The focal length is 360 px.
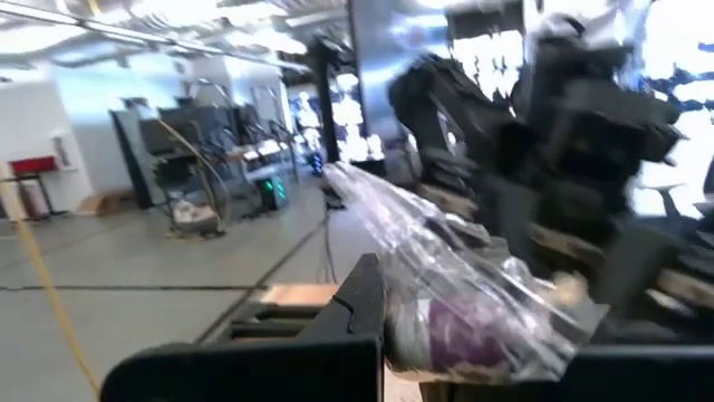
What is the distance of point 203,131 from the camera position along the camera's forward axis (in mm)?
4402

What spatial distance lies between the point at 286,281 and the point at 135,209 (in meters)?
4.216

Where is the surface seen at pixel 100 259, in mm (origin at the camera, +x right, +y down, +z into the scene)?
(-2814, 596, 3887)

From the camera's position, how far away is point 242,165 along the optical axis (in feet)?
15.494

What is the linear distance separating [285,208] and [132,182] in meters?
2.553

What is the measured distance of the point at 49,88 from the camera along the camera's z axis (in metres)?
5.098

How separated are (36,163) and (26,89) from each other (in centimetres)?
104.3

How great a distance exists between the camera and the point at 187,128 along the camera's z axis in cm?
429.1

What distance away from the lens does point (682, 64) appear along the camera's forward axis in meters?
3.808

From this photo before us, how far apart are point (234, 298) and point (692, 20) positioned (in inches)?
201.98

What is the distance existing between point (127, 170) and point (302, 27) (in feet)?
11.264

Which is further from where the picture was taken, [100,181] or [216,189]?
[100,181]

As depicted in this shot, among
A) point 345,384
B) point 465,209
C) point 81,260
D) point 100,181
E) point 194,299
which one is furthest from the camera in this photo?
point 100,181

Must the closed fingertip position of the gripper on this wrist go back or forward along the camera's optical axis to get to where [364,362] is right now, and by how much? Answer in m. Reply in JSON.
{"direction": "back", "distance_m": 0.073}

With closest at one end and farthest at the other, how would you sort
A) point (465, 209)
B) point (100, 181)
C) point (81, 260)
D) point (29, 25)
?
point (465, 209)
point (81, 260)
point (29, 25)
point (100, 181)

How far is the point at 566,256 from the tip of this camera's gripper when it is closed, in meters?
0.151

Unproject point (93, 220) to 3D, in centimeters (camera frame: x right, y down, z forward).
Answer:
(-408.3, 24.2, 547.5)

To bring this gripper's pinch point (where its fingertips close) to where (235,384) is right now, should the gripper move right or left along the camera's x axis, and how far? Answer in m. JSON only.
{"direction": "left", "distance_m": 0.023}

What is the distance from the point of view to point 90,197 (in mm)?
5494

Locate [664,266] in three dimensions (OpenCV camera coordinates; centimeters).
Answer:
(16.1, 3.3, 19.0)

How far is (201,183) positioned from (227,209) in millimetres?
439

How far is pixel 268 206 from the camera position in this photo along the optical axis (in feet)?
15.901

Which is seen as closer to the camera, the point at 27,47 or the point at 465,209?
the point at 465,209

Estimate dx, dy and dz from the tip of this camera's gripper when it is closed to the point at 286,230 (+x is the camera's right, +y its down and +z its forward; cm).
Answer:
(-83.2, 26.9, 392.0)

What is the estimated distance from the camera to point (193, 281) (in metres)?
2.996

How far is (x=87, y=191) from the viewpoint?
5458mm
